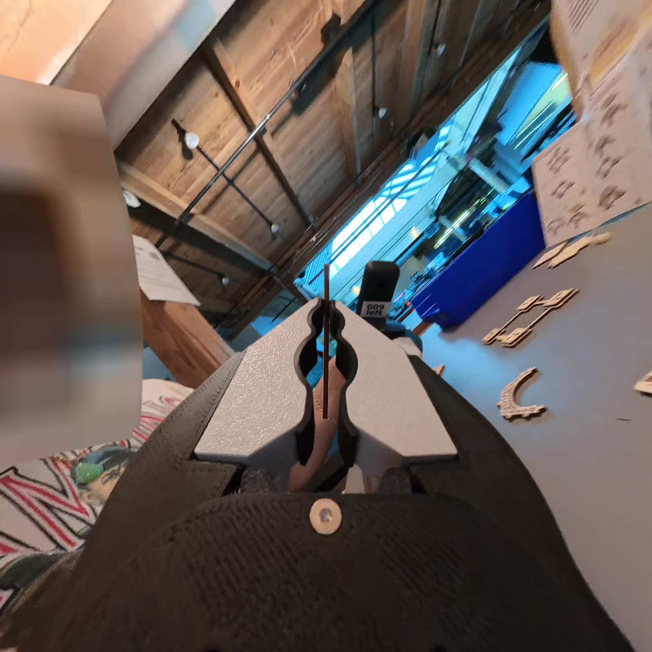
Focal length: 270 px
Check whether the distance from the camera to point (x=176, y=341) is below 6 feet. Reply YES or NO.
YES.
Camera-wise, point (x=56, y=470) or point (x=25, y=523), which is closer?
point (x=25, y=523)
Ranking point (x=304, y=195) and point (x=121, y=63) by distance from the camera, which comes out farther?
point (x=304, y=195)
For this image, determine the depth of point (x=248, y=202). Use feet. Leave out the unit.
13
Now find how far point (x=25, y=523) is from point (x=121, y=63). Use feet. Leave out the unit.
7
